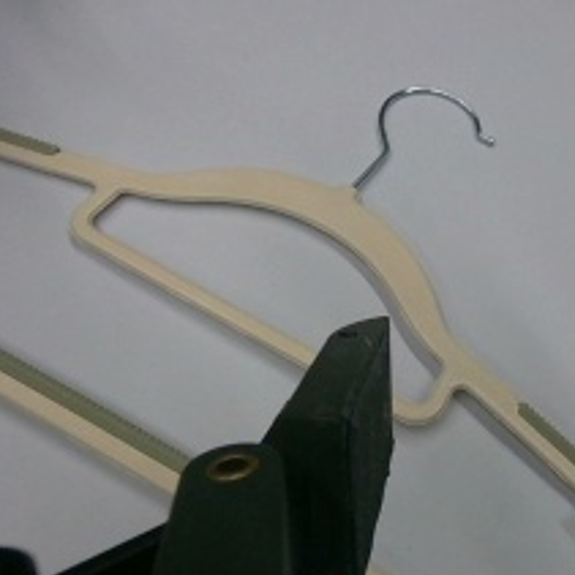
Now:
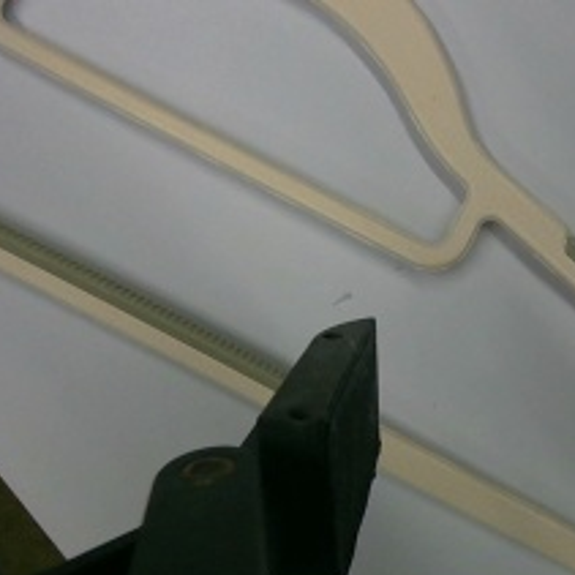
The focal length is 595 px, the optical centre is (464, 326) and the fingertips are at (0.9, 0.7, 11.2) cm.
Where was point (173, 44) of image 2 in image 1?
[223, 254]
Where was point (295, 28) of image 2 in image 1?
[318, 252]
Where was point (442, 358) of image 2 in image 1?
[419, 503]
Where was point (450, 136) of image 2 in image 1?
[430, 327]
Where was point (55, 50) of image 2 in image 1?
[125, 248]
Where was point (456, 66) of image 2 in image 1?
[432, 282]
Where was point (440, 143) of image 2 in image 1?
[423, 331]
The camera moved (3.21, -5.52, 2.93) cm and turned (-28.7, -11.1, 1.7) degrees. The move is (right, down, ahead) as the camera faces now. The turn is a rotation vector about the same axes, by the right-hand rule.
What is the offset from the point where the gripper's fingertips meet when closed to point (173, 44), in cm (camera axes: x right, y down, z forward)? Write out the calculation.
Same point in image 1: (223, 254)
Lens distortion: small
Corrected for the turn = (223, 254) rotated by (28.7, 11.1, -1.7) degrees = (309, -76)
Parallax in x = 309 - 173 = 136 px
Pixels from centre = 309 - 464 = -155 px
Depth = (focal length * move right - pixels from centre * move ahead) / parallax = (595 * 3.21 - (-155) * 2.93) / 136 = (1909.95 - (-454.15)) / 136 = 2364.1 / 136 = 17.4 cm
Right of the camera = (x - centre x) * depth / focal length = (173 - 464) * 17.4 / 595 = -8.5 cm
Down from the camera = (y - centre y) * depth / focal length = (44 - 326) * 17.4 / 595 = -8.2 cm
Offset = (right, down, depth) - fingertips = (-8.5, -8.2, 17.4) - (0.9, 0.7, 11.2) = (-9.4, -8.9, 6.2) cm
Between the fingers? no
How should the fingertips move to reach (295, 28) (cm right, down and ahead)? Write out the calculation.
Same point in image 1: (318, 252)
Lens distortion: small
Corrected for the turn = (318, 252) rotated by (28.7, 11.1, -1.7) degrees = (413, -91)
Parallax in y = -91 - 28 = -119 px
Pixels from centre = -91 - 326 = -417 px
Depth = (focal length * move down - pixels from centre * move ahead) / parallax = (595 * (-5.52) - (-417) * 2.93) / (-119) = (-3284.4 - (-1221.81)) / (-119) = -2062.59 / (-119) = 17.3 cm
Right of the camera = (x - centre x) * depth / focal length = (295 - 464) * 17.3 / 595 = -4.9 cm
Down from the camera = (y - centre y) * depth / focal length = (28 - 326) * 17.3 / 595 = -8.7 cm
Offset = (right, down, depth) - fingertips = (-4.9, -8.7, 17.3) - (0.9, 0.7, 11.2) = (-5.8, -9.4, 6.1) cm
Between the fingers? no
